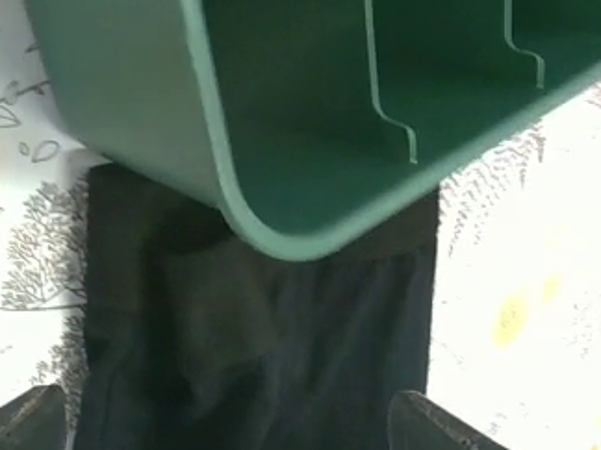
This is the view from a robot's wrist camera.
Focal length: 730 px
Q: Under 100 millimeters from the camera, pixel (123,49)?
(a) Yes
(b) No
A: b
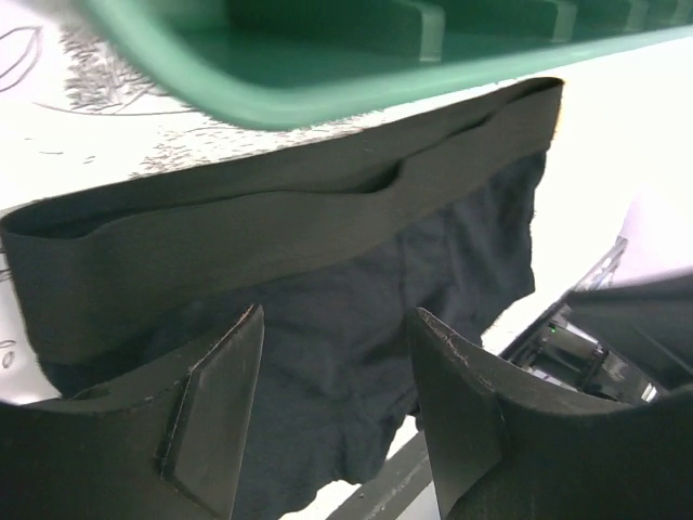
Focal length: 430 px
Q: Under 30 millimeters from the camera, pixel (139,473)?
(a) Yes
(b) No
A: b
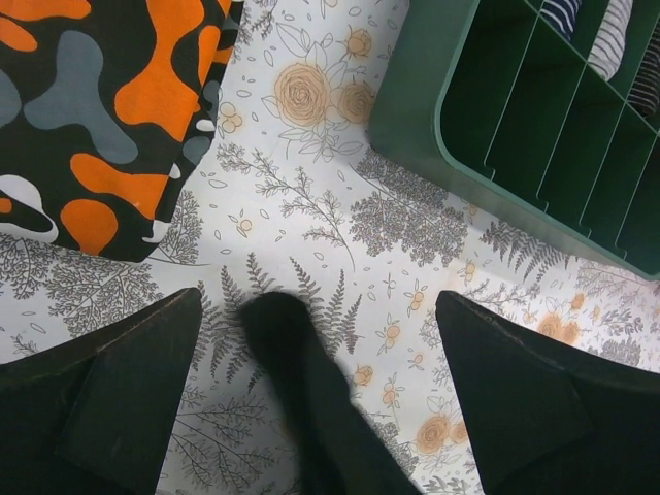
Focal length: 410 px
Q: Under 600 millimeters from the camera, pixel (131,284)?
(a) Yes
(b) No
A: a
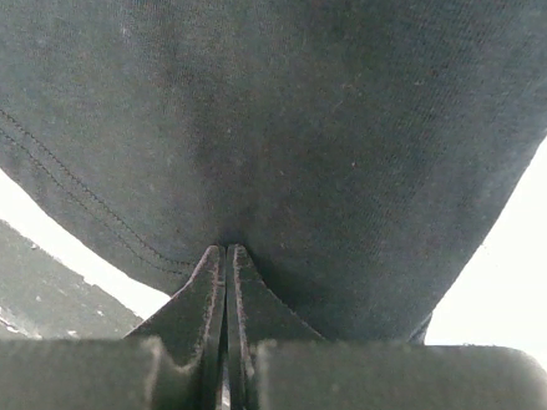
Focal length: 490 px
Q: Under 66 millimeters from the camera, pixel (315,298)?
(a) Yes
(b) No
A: b
